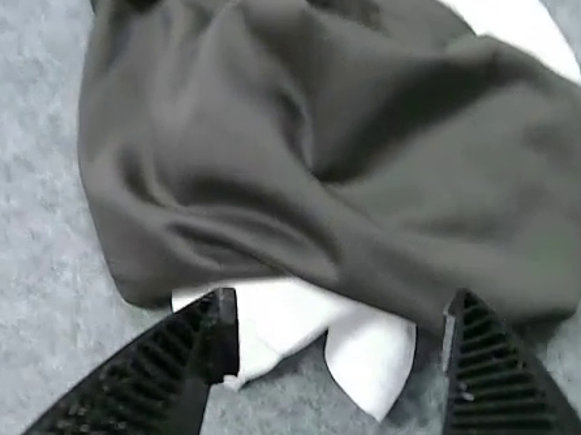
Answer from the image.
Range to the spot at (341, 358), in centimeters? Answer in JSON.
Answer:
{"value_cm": 24}
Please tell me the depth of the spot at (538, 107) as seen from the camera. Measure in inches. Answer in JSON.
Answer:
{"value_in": 10}
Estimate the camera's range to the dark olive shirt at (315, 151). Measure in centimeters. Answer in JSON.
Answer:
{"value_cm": 25}
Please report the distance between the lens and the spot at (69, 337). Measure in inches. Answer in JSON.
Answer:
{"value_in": 10}
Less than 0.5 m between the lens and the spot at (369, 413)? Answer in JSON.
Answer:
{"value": true}
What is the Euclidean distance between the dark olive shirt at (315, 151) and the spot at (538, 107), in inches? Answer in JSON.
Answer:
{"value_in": 4}
